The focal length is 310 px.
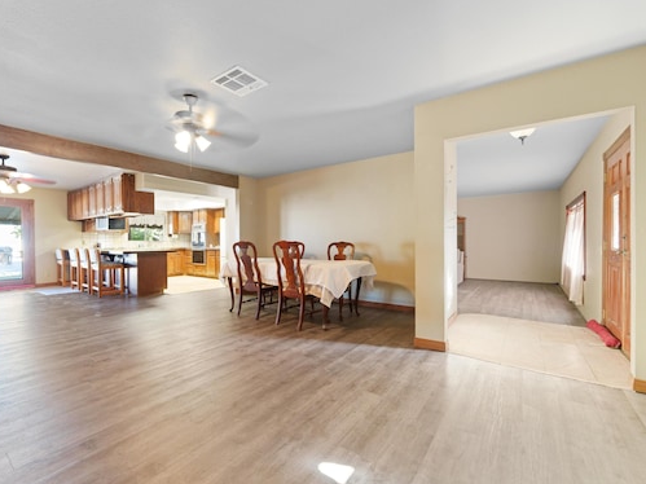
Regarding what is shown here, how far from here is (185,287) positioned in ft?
22.7

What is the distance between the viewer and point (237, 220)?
6.27 meters

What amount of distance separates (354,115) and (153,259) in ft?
16.4

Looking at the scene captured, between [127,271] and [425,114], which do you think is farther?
[127,271]

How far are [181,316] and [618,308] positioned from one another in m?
5.02

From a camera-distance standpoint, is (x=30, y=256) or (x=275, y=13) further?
(x=30, y=256)

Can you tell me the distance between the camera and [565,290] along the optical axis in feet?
22.2

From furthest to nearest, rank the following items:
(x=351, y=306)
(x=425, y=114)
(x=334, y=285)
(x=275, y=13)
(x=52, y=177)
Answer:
(x=52, y=177) > (x=351, y=306) > (x=334, y=285) > (x=425, y=114) > (x=275, y=13)

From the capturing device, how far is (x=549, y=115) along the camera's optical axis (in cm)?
259

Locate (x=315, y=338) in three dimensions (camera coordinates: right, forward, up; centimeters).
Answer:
(-11, 339, -105)

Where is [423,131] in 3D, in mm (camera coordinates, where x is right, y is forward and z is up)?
(951, 3122, 1069)

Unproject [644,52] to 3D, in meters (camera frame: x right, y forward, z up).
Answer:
(2.15, 2.34, 1.29)

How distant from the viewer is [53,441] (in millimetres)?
1507

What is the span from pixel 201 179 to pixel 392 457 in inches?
207

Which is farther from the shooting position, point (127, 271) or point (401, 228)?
point (127, 271)

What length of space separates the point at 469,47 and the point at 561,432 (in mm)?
2431

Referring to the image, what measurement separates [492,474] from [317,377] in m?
1.24

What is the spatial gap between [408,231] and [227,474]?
13.8 feet

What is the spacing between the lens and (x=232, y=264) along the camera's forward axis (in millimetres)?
4564

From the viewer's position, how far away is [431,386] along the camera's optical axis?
7.68 feet

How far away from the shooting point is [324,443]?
1636 mm

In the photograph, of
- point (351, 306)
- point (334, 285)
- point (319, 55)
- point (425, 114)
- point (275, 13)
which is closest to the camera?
point (275, 13)

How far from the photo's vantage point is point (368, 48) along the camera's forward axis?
2.21 metres
